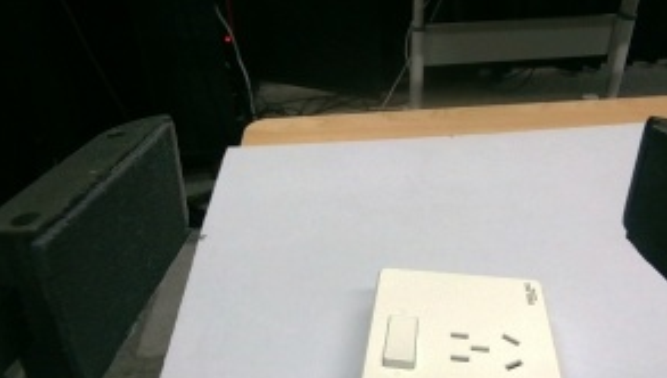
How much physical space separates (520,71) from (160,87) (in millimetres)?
1561

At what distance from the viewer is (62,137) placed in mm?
1147

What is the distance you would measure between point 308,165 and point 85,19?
3.211 feet

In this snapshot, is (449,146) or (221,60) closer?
(449,146)

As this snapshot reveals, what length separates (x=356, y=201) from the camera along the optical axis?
36.3 centimetres

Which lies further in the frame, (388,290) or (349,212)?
(349,212)

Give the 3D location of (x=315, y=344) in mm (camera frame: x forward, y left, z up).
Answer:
(257, 9, -79)

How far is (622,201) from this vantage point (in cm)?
34.4

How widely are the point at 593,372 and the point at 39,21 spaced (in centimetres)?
115.4

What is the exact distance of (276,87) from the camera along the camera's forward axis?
1.827 m

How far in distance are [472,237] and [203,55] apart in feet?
3.947

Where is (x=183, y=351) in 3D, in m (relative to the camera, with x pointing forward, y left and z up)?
(0.260, 0.075, -0.082)

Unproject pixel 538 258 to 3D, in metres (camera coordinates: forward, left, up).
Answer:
(0.299, -0.127, -0.043)

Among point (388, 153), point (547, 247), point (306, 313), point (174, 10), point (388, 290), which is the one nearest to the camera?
point (388, 290)

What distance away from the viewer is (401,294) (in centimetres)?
25.0

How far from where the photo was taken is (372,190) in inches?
14.73

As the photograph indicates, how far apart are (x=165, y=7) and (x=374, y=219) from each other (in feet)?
3.796

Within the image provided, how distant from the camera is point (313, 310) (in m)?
0.277

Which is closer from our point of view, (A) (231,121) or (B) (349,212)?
(B) (349,212)

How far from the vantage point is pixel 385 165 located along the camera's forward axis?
40.6 cm

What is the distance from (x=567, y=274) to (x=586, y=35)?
1.730 m

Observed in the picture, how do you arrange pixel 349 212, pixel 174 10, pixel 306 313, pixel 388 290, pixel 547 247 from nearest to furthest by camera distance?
pixel 388 290 → pixel 306 313 → pixel 547 247 → pixel 349 212 → pixel 174 10

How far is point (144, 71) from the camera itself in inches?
53.60
